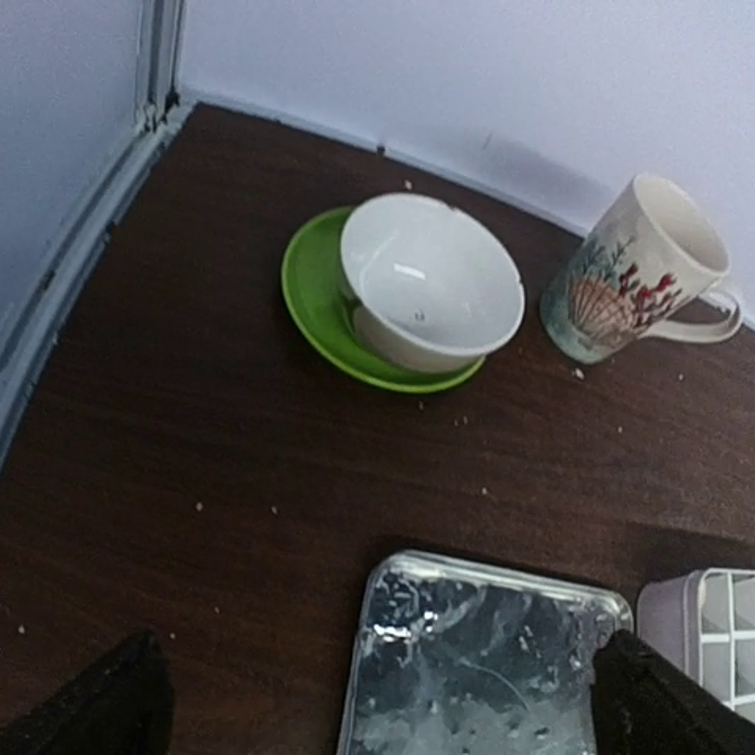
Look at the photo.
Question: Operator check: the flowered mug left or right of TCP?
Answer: Right

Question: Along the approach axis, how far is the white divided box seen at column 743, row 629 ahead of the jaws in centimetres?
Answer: 13.6 centimeters

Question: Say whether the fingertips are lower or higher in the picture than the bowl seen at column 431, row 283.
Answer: Lower

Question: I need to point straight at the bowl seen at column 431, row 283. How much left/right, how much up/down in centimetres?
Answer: 3.3 centimeters right and 0.9 centimeters up

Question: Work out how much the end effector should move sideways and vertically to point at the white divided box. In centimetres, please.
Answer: 26.1 centimeters right and 18.9 centimeters down

